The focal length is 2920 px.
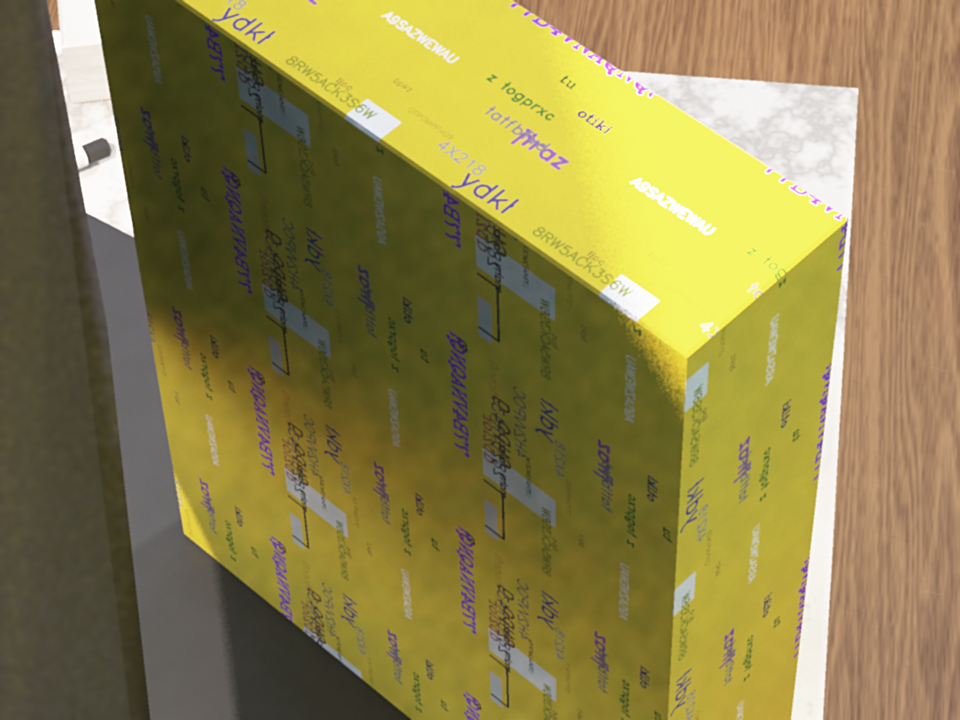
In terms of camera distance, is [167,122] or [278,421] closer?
[167,122]

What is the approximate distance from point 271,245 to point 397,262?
2.34 inches

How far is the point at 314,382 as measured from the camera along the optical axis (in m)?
0.824

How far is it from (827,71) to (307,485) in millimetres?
1329

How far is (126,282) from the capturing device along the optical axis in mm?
1041

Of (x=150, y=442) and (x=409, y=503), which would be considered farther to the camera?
(x=150, y=442)

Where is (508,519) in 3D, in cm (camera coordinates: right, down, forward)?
(0.8, 4.3, 78.7)

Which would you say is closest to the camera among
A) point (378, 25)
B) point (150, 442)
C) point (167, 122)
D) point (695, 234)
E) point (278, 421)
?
point (695, 234)

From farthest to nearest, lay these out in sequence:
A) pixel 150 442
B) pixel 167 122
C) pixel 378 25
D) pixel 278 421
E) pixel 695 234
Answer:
pixel 150 442
pixel 278 421
pixel 167 122
pixel 378 25
pixel 695 234

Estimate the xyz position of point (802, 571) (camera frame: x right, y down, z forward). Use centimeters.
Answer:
(8.9, 5.8, 80.5)

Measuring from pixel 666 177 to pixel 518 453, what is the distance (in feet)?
0.310

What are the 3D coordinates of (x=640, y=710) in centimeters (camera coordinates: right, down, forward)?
(4.4, 9.6, 79.8)

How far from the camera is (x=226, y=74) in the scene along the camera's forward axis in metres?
0.751

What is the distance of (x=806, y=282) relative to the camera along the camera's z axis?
27.46 inches

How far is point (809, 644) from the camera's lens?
0.941 m

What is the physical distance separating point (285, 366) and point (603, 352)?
16.0cm

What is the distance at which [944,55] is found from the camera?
2.148 metres

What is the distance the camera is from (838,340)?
3.348 ft

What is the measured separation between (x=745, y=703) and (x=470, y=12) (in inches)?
8.63

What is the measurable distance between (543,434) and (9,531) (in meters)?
0.339

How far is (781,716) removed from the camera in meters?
0.859

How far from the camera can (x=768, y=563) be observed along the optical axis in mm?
781
